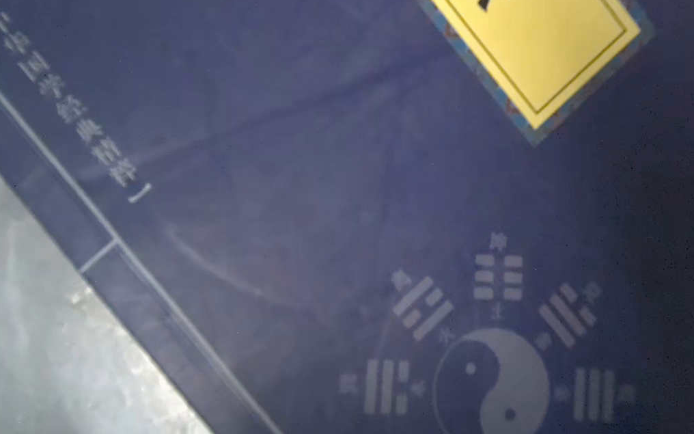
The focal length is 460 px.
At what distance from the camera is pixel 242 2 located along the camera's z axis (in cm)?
10.9

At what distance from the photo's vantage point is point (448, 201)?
97 mm

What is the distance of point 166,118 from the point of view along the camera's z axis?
0.358 feet

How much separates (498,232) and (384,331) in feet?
0.102

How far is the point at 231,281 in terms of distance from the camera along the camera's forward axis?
4.16 inches

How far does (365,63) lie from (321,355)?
60 millimetres

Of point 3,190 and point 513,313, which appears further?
point 3,190

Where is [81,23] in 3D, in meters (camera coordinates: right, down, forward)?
(-0.054, -0.039, 0.114)

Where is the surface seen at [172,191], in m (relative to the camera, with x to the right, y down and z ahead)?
(-0.035, -0.005, 0.108)

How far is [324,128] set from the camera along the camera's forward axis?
10.4 cm

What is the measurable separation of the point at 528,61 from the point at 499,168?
0.082ft

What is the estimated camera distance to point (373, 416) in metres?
0.094

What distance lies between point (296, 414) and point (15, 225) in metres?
0.070

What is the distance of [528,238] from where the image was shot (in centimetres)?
9.4

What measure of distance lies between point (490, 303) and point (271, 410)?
5.0 centimetres

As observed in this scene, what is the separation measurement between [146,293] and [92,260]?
0.042 feet

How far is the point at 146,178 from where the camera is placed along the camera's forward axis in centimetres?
10.9

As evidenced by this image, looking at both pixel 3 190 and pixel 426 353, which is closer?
pixel 426 353

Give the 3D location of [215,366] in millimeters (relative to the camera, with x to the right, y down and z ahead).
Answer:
(-26, 29, 105)

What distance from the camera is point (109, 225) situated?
110 millimetres
